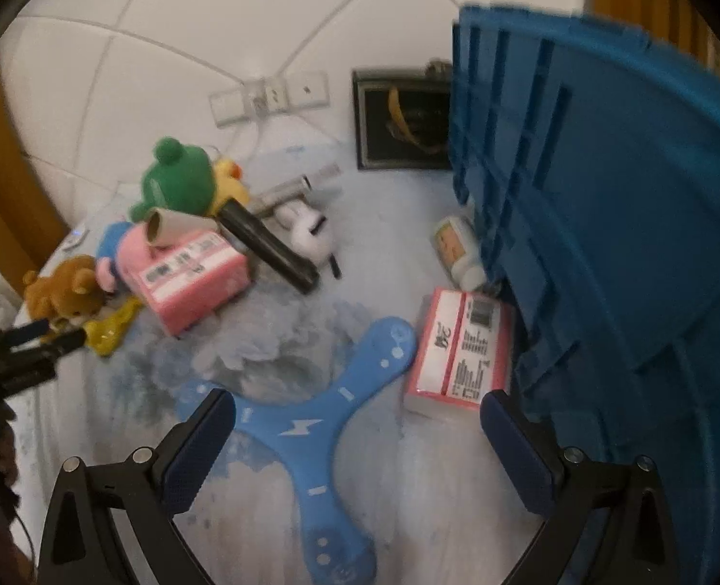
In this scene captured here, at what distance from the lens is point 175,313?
0.265 meters

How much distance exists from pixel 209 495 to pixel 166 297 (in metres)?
0.203

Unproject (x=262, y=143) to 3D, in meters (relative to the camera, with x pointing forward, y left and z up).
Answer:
(0.557, 0.205, 0.319)

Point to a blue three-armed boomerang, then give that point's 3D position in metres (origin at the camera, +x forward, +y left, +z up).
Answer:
(311, 428), at (0.251, 0.044, -0.123)

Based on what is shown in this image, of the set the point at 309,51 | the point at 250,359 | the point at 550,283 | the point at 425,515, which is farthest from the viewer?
the point at 309,51

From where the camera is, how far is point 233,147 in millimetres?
548

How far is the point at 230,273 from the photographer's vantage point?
299 millimetres

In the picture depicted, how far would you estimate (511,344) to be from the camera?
240mm

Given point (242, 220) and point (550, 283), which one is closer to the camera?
point (550, 283)

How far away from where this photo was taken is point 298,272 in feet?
1.080

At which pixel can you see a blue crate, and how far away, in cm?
(604, 216), 9.1 cm

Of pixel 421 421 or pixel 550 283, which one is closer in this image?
pixel 550 283

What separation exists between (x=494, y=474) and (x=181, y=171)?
49.4 centimetres

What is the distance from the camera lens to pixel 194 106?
46.3cm

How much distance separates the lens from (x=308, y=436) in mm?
245

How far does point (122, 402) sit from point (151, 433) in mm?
71

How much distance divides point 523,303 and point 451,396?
90 millimetres

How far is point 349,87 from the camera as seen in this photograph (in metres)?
0.494

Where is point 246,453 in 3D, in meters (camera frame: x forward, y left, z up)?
(0.243, 0.109, -0.153)
